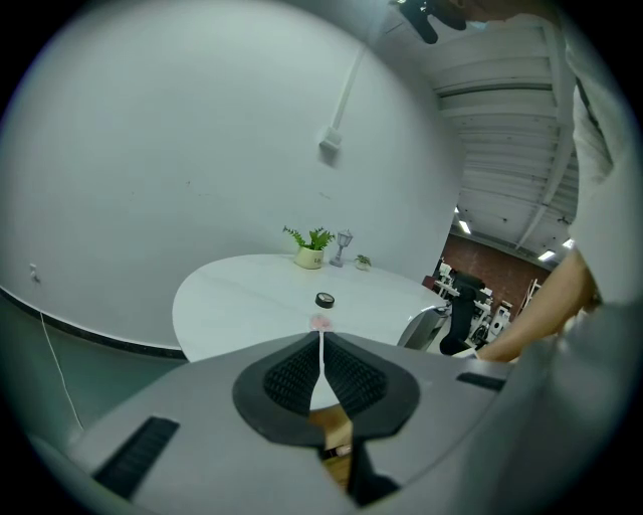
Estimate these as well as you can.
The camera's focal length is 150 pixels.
Question: How much is the distance from the point at <360, 239> to the point at <413, 227>, in inches?
Answer: Roughly 25.3 in in a straight line.

Question: The point at <242, 323> — depth, in inches?
Answer: The camera is 9.5 in from the point at <242, 323>.

Question: Would you say the point at <255, 168> or the point at <413, 227> is farther from the camera?
Answer: The farther one is the point at <413, 227>.

